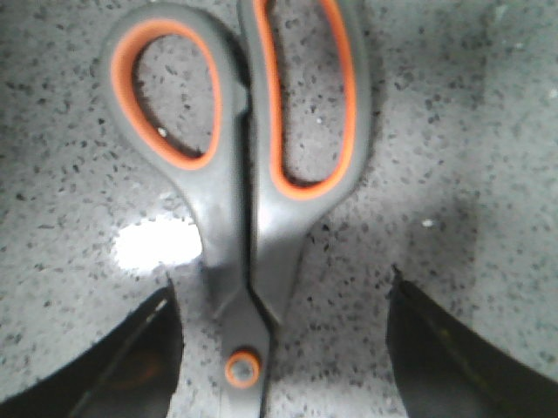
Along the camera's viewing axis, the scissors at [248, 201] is 133 mm out.
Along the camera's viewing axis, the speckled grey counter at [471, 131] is 132 mm out.
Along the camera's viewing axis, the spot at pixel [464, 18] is 128 mm out.
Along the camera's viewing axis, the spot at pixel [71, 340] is 148 mm out.
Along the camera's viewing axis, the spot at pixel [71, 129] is 140 mm out.
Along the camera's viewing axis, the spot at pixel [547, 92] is 129 mm out.
